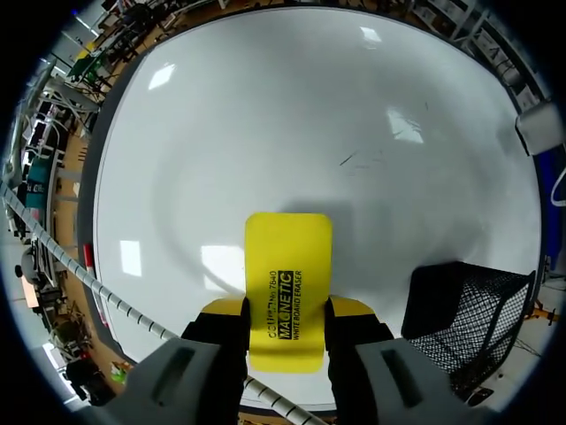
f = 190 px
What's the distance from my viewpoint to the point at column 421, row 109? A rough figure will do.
5in
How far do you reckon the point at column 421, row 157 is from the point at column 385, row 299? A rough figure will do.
5in
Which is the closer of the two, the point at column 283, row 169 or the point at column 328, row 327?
The point at column 328, row 327
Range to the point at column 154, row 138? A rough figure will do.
6in
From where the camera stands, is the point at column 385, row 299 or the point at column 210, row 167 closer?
The point at column 385, row 299
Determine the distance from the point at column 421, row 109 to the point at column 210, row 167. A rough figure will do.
9in
